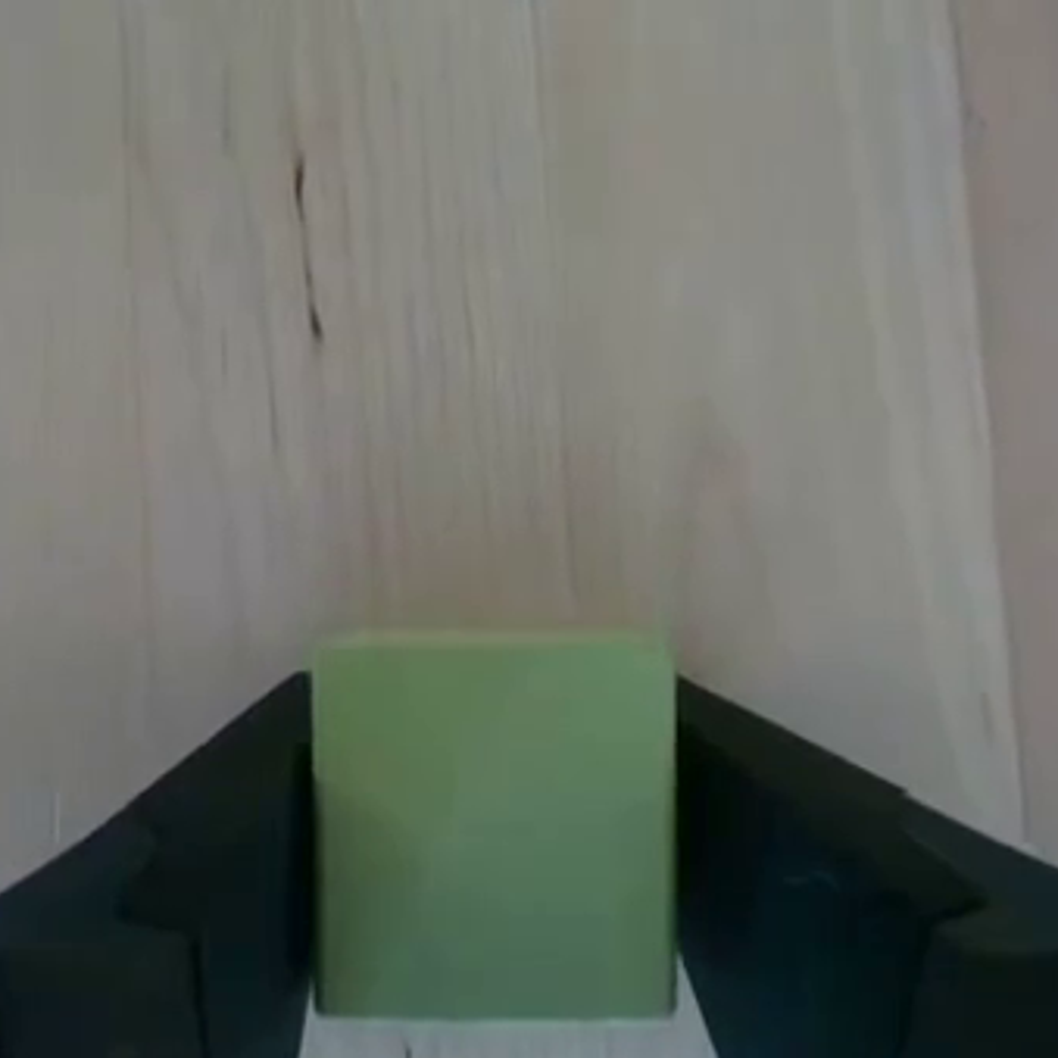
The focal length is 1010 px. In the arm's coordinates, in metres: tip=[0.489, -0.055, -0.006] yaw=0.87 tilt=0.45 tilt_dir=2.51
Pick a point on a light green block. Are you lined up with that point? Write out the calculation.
Light green block: pixel (494, 819)
Where the gripper would land: (511, 725)
Gap right in the image ≈ -0.003 m
Gap up in the image ≈ -0.005 m
Image right, in the arm's axes = (cos(yaw), sin(yaw)) = (cos(0.87), sin(0.87)) = (0.645, 0.764)
Image up, in the arm's axes = (-sin(yaw), cos(yaw)) = (-0.764, 0.645)
Move = gap right × image right + gap up × image up = -0.003 × (0.645, 0.764) + (-0.005) × (-0.764, 0.645) = (0.002, -0.006) m
New position = tip + move = (0.489, -0.055) + (0.002, -0.006) = (0.491, -0.061) m
Distance to move = √(0.002² + (-0.006)²) = 0.006 m
Lined up (within 0.02 m)? 0.006 < 0.02, so yes
